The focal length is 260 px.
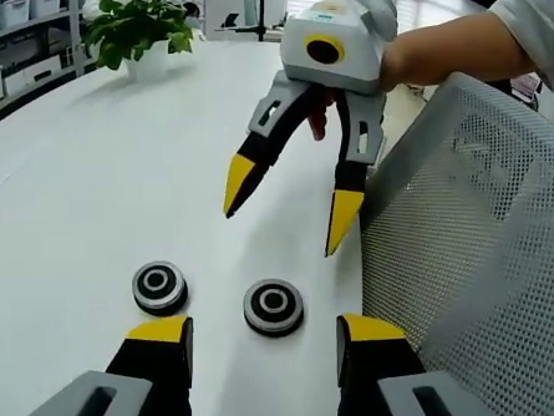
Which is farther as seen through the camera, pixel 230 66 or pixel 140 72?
pixel 230 66

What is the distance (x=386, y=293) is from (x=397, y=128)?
2595 millimetres

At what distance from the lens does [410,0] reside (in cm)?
346.7

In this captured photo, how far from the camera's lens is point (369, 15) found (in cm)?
13.2

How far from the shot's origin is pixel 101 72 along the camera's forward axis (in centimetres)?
88.8

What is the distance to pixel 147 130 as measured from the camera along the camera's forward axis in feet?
1.344

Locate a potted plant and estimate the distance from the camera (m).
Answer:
(138,25), 0.536 m

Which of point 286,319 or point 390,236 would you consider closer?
point 286,319

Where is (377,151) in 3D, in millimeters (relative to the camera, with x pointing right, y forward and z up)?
(74, 180, 41)

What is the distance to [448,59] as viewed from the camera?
20.5 cm

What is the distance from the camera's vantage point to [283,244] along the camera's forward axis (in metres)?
0.241

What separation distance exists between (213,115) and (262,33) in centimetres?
169.2

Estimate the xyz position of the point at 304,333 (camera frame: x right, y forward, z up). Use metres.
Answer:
(0.020, 0.178, -0.092)

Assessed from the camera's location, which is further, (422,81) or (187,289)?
(422,81)

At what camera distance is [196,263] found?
0.217m

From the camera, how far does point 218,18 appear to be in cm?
419.6

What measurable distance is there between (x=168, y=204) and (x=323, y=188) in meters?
0.178

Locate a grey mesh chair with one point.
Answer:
[506,269]

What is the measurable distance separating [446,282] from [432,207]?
0.245ft
